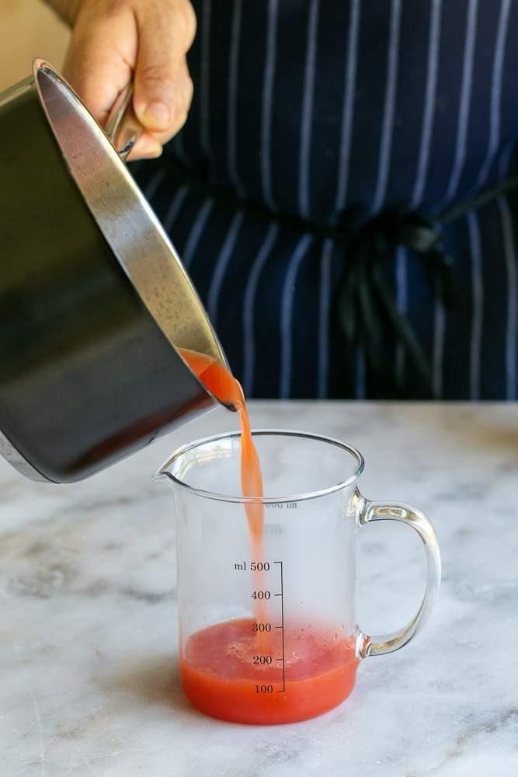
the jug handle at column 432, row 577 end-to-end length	2.8 inches
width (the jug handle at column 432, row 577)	1.8 inches
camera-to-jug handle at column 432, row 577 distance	31.1 inches
